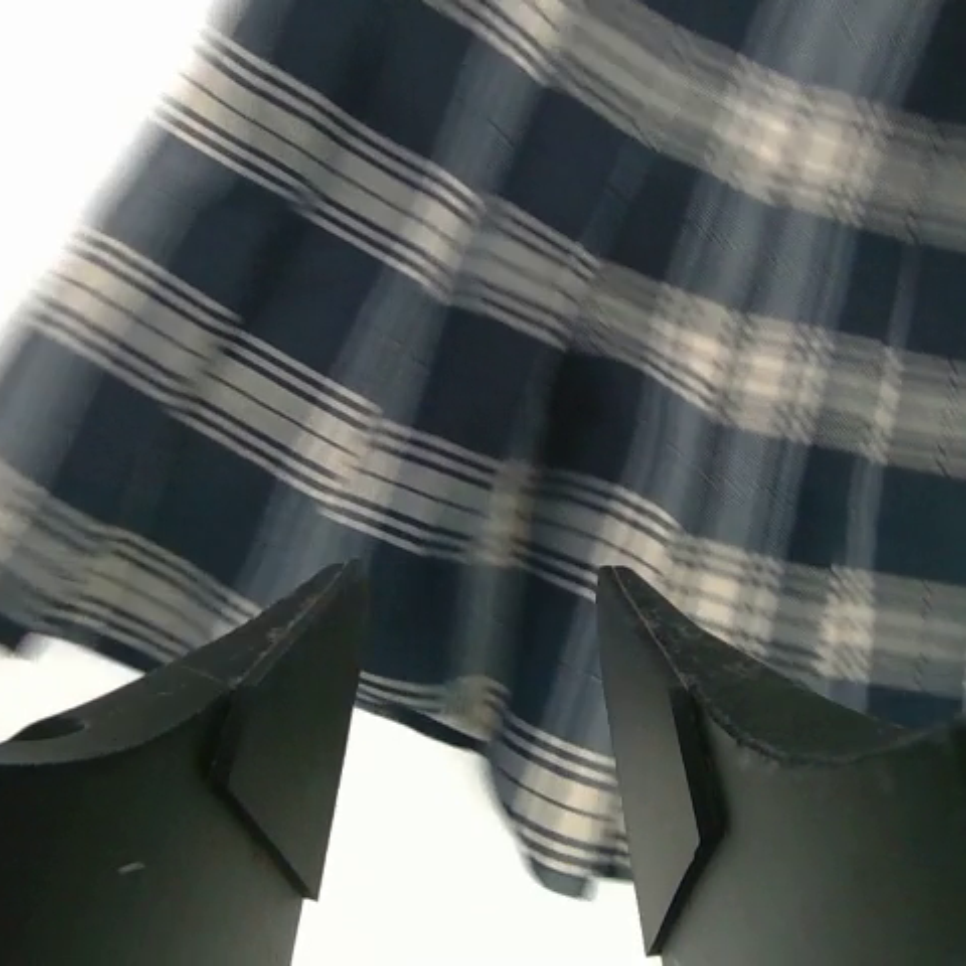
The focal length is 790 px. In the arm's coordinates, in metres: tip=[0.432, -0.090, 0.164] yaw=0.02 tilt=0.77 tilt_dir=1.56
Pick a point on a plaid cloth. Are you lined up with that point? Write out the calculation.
Plaid cloth: at (492, 300)
Where the gripper would land if it went straight down: (481, 491)
Gap right in the image ~ 0.005 m
Gap up in the image ~ 0.070 m
Image right, in the arm's axes = (cos(yaw), sin(yaw)) = (cos(0.02), sin(0.02)) = (1.000, 0.020)
Image up, in the arm's axes = (-sin(yaw), cos(yaw)) = (-0.020, 1.000)
Move = gap right * image right + gap up * image up = 0.005 * (1.000, 0.020) + 0.070 * (-0.020, 1.000) = (0.004, 0.070) m
Target = tip + move = (0.432, -0.090) + (0.004, 0.070) = (0.436, -0.020) m
Length of the move = sqrt(0.004**2 + 0.070**2) = 0.070 m
Lined up (within 0.02 m)? 0.070 >= 0.02, so no
